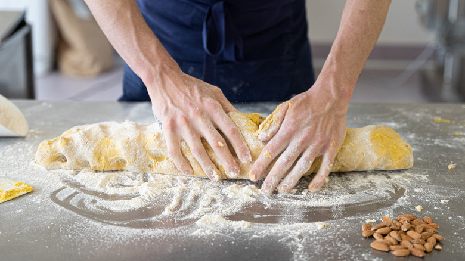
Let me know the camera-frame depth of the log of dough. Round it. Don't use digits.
one hundred seven centimetres
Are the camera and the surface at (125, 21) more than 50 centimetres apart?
yes
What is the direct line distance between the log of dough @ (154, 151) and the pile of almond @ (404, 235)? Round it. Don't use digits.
forty-two centimetres
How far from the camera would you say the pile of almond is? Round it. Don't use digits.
eighty-eight centimetres
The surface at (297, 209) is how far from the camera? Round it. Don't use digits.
ninety-five centimetres
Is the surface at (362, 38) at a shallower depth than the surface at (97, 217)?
no
